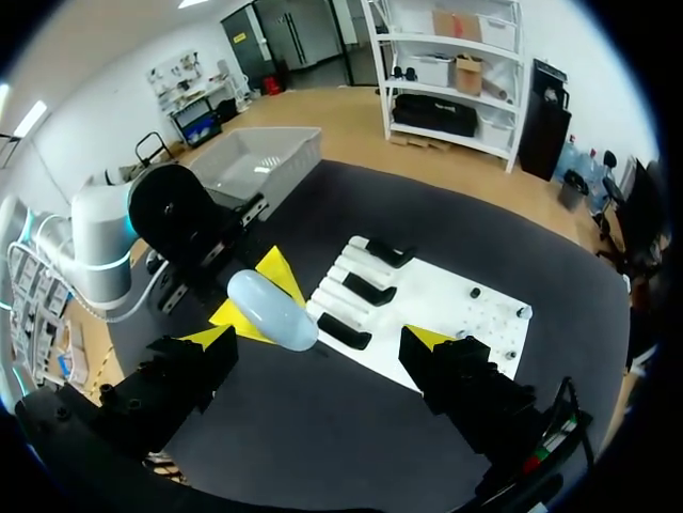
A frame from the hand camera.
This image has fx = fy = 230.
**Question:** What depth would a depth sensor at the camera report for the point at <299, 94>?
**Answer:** Approx. 3292mm.

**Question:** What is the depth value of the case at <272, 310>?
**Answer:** Approx. 104mm.

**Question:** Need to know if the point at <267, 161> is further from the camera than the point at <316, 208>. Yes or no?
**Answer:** Yes.

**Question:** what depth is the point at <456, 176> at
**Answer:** Approx. 1400mm.

